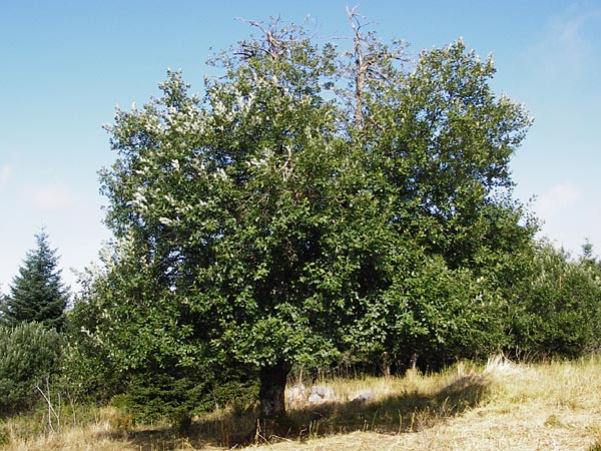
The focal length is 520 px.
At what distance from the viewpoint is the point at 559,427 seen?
36.9ft

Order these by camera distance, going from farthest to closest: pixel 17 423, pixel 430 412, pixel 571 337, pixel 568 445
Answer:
pixel 571 337, pixel 17 423, pixel 430 412, pixel 568 445

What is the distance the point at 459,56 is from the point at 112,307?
10345 millimetres

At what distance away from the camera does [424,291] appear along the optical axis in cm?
1047

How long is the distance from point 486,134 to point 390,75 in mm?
4756

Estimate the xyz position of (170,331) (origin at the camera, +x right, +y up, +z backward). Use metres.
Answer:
(-2.65, -2.16, -10.69)

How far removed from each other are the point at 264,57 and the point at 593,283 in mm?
19822

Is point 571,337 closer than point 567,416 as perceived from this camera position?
No

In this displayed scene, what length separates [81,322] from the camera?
41.5ft

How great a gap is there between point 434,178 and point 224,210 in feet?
16.5

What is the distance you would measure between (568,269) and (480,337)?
1519 centimetres

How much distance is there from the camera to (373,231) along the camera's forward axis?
1011cm

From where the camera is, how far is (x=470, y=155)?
1228 centimetres

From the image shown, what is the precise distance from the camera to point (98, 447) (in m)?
14.0

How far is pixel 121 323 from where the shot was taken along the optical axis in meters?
11.1

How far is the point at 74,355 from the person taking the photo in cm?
1233

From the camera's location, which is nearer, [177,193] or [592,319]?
[177,193]

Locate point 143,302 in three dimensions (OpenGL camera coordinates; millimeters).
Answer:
(-3417, -1670, -11414)

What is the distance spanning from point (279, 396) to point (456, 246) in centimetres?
567

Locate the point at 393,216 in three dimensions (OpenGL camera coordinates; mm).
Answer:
(2076, 191, -11734)

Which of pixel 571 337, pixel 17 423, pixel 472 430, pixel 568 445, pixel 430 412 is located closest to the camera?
pixel 568 445

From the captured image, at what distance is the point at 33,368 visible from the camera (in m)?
23.1

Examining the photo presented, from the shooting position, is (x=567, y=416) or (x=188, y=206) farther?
(x=567, y=416)
